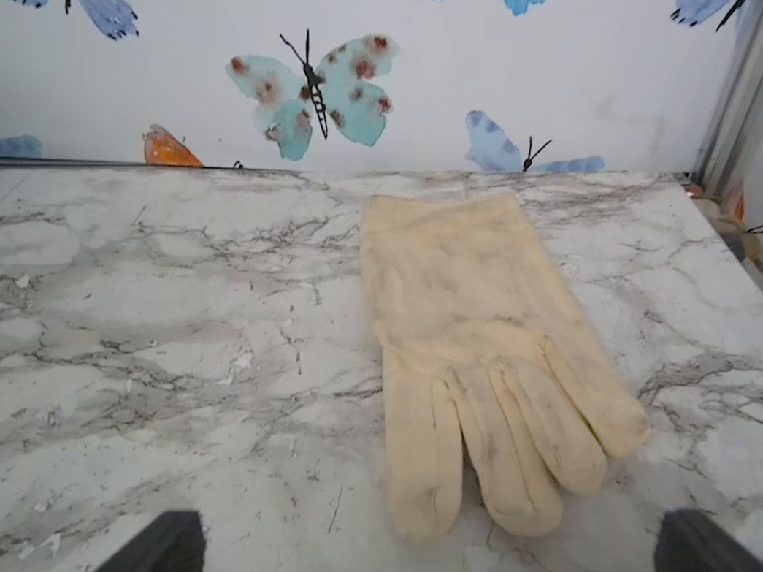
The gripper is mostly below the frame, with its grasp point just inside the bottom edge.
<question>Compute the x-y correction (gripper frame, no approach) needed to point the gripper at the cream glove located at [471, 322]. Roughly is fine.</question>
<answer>right by 3 cm; down by 7 cm</answer>
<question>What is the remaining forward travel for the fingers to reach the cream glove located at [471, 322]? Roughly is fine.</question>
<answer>around 19 cm</answer>
